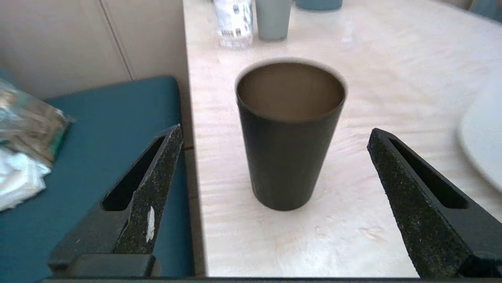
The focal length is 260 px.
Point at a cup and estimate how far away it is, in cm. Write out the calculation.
Location: (290, 91)
Edges: (285, 60), (309, 199)
Apparent size = √((309 − 285)² + (199 − 60)²) = 141 px
Real size ≈ 12.0 cm
Depth = focal length × real size / apparent size = 260 × 12.0 / 141 = 22.1 cm
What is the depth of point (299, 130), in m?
0.161
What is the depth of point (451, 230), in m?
0.068
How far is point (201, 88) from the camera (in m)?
0.387
